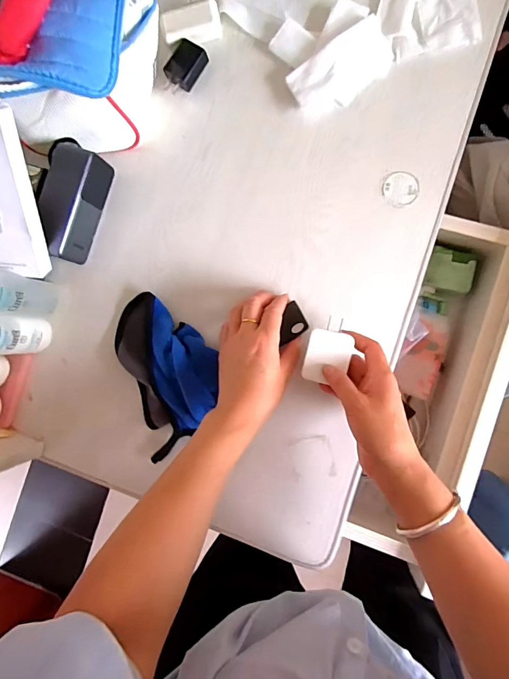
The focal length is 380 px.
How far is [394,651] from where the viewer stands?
369 mm

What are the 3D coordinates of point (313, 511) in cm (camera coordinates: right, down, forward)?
(6.9, 19.6, 45.1)

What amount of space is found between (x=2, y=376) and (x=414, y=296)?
0.50m

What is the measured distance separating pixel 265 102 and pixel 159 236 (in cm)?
21.2

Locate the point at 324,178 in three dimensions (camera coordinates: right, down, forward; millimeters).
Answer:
(85, -196, 454)

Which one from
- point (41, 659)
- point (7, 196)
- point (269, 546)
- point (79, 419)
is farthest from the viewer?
point (79, 419)

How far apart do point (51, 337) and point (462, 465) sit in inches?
20.76

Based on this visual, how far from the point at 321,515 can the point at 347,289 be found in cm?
26.3

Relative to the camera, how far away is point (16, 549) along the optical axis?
143.0 centimetres

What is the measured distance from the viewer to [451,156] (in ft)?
1.39

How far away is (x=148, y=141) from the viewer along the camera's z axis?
482 mm

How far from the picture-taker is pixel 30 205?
406 mm

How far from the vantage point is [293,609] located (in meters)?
0.41

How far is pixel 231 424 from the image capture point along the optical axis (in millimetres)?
370

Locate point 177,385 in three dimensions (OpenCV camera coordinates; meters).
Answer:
(-0.086, 0.050, 0.440)

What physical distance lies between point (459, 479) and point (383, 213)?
32.2 centimetres

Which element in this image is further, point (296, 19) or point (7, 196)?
point (296, 19)

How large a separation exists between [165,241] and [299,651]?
0.43 m

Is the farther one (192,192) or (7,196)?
(192,192)

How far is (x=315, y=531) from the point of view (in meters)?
0.45

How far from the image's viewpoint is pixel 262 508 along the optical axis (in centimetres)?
45.8

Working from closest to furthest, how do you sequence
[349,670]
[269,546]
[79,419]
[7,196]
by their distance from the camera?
[349,670], [7,196], [269,546], [79,419]

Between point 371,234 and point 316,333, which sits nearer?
point 316,333
